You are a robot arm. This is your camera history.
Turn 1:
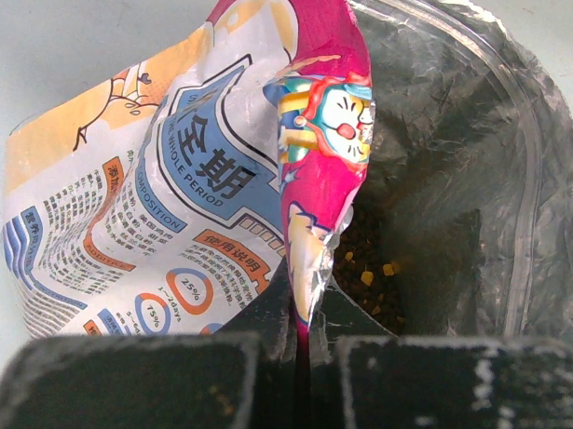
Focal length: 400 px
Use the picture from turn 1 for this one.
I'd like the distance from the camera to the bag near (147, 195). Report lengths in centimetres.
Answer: 15.4 cm.
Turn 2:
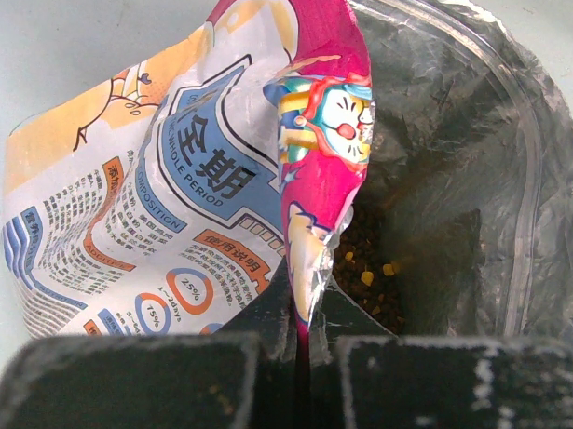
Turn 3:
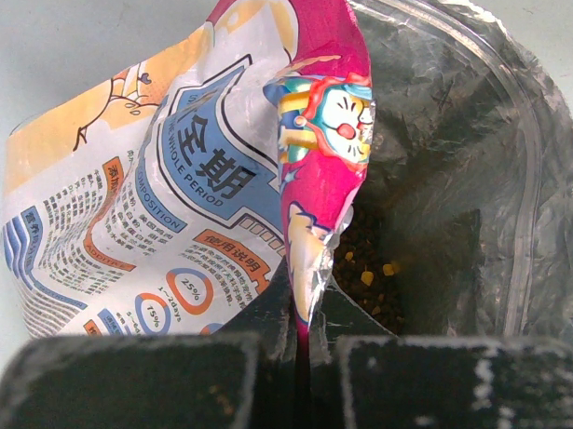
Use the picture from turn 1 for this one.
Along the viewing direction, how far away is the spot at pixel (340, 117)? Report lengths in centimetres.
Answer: 9.9 cm.
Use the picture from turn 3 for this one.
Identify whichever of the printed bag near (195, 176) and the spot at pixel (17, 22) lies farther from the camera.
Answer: The spot at pixel (17, 22).
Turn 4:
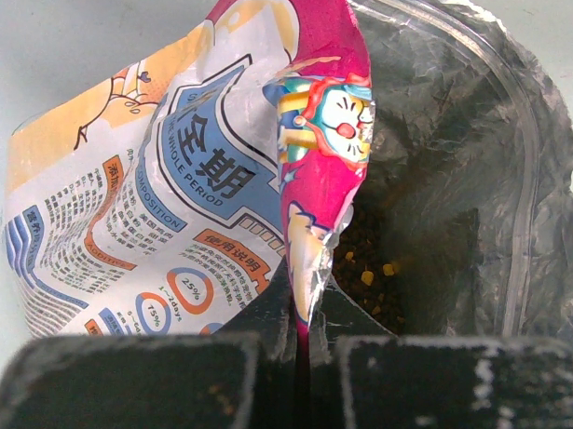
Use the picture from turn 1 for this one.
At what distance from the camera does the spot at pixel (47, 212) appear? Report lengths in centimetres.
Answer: 20.0 cm.
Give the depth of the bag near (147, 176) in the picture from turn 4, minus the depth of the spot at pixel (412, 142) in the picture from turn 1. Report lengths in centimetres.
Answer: -8.9 cm.
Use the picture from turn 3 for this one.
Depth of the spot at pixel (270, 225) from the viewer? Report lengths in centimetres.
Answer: 14.9 cm.
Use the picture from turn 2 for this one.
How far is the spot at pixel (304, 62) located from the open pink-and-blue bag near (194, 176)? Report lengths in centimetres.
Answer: 5.4 cm.
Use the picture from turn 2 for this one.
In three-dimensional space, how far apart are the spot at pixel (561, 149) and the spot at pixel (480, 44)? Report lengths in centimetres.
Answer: 6.4 cm.
